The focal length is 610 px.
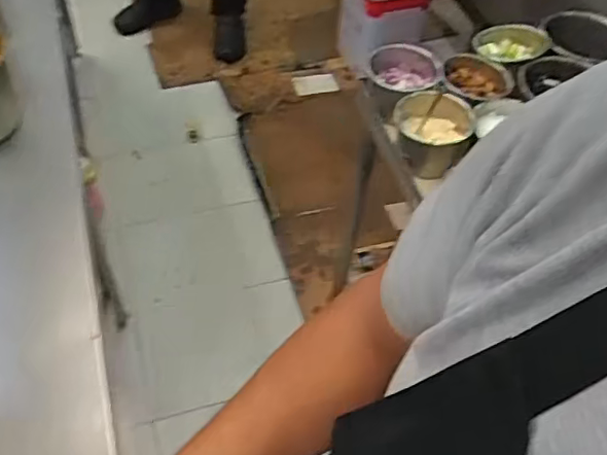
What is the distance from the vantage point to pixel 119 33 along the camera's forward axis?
89.36 inches

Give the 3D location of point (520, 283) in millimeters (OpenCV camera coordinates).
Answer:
(94, 24, 268)

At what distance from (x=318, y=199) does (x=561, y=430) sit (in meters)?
1.866

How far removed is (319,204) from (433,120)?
1.088 m

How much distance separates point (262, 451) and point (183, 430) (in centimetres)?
114.4

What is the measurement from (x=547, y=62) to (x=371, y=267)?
832 mm

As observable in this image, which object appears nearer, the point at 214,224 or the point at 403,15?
the point at 214,224

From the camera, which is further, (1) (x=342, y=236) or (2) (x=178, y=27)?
(2) (x=178, y=27)

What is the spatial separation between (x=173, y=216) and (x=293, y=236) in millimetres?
363

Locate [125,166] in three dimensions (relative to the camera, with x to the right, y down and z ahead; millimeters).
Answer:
(-551, -189, 1896)

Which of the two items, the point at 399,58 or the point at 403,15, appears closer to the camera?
the point at 399,58

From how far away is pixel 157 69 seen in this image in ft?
7.284

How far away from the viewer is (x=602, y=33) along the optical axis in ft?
3.683

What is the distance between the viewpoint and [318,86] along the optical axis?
7.585ft

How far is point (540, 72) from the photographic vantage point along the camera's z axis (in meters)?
1.075

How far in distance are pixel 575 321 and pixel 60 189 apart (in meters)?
0.852

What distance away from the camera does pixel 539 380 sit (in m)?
0.262

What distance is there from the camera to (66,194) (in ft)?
3.136

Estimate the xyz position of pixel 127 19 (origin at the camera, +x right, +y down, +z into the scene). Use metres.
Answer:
(-0.644, -0.761, 2.245)

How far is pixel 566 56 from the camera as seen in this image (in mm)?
1103

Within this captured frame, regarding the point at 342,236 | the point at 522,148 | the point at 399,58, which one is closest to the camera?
the point at 522,148

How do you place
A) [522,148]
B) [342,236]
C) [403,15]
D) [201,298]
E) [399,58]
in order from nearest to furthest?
[522,148]
[399,58]
[201,298]
[342,236]
[403,15]

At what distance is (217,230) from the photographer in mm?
1828
